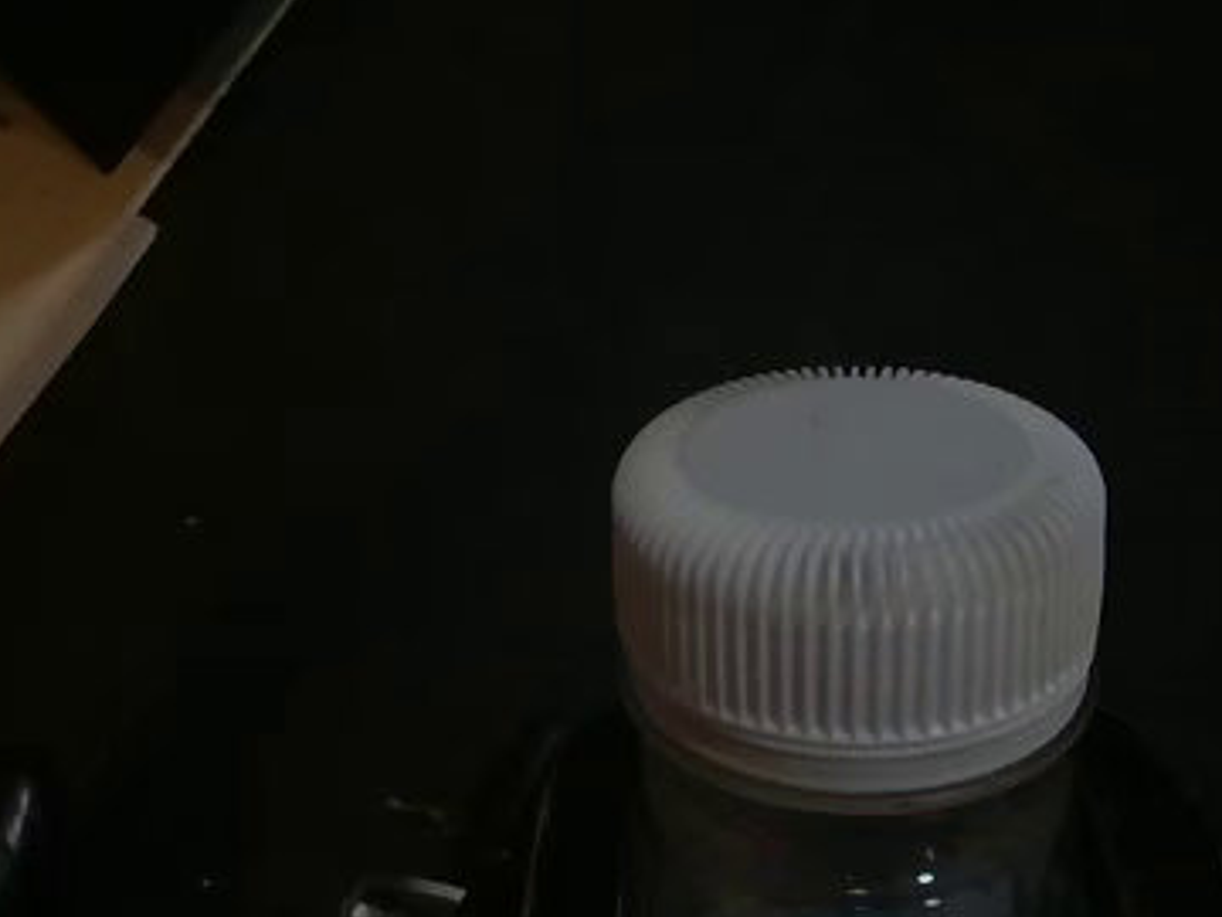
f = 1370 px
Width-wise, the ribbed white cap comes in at 2.6 cm.
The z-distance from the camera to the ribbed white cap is 6.8 cm.
